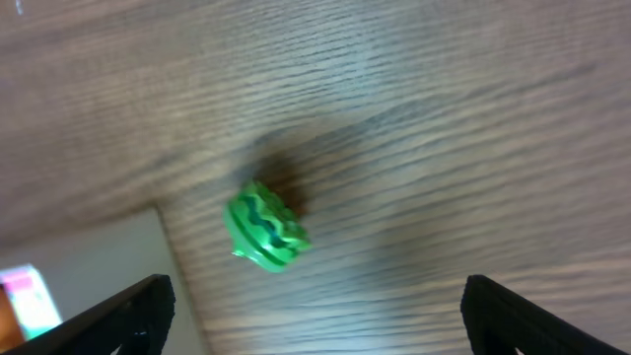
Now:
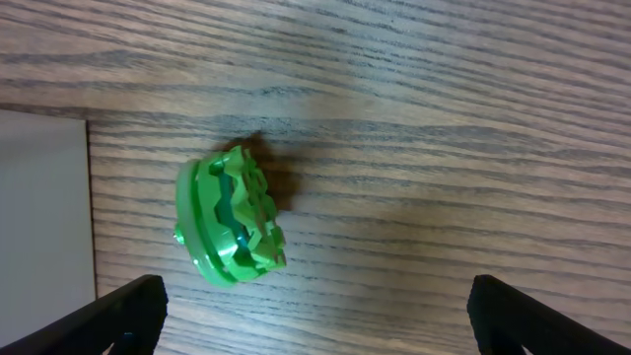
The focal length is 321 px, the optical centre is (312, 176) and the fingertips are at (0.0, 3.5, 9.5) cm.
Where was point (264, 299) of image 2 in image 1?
[315, 287]
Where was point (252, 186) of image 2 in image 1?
[269, 201]
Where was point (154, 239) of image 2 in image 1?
[225, 271]
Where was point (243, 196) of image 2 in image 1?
[263, 205]
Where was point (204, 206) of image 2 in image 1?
[243, 221]
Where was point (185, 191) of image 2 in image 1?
[228, 216]
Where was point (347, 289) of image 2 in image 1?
[371, 255]
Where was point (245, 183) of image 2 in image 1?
[263, 198]
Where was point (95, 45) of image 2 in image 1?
[147, 158]
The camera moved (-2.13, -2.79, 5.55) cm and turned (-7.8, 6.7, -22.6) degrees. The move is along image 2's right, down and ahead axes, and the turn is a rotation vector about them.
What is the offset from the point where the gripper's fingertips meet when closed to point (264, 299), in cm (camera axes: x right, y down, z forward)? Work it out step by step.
In image 1: (315, 287)
Lens distortion: small
With the camera's turn undone = (315, 287) rotated by (7.8, -6.7, 22.6) degrees = (245, 228)
Disparity in y = 228 - 299 = -71 px
Pixels from centre = 228 - 176 = 52 px
Depth = (focal length · move down - pixels from centre · move ahead) / disparity = (321 · (-2.79) - 52 · 5.55) / (-71) = (-895.59 - 288.6) / (-71) = -1184.19 / (-71) = 16.7 cm
Right of the camera = (x - centre x) · depth / focal length = (264 - 312) · 16.7 / 321 = -2.5 cm
Down from the camera = (y - centre y) · depth / focal length = (299 - 176) · 16.7 / 321 = 6.4 cm
Offset = (right, down, depth) - fingertips = (-2.5, 6.4, 16.7) - (0.0, 3.5, 9.5) = (-2.5, 2.9, 7.2) cm
Between the fingers? no
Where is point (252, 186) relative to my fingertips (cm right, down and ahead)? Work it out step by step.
In image 1: (269, 201)
Lens distortion: small
With the camera's turn undone = (269, 201) rotated by (7.8, -6.7, 22.6) degrees = (233, 132)
Disparity in y = 132 - 186 = -54 px
Pixels from centre = 132 - 176 = -44 px
Depth = (focal length · move down - pixels from centre · move ahead) / disparity = (321 · (-2.79) - (-44) · 5.55) / (-54) = (-895.59 - (-244.2)) / (-54) = -651.39 / (-54) = 12.1 cm
Right of the camera = (x - centre x) · depth / focal length = (252 - 312) · 12.1 / 321 = -2.3 cm
Down from the camera = (y - centre y) · depth / focal length = (186 - 176) · 12.1 / 321 = 0.4 cm
Offset = (right, down, depth) - fingertips = (-2.3, 0.4, 12.1) - (0.0, 3.5, 9.5) = (-2.3, -3.1, 2.6) cm
Between the fingers? no
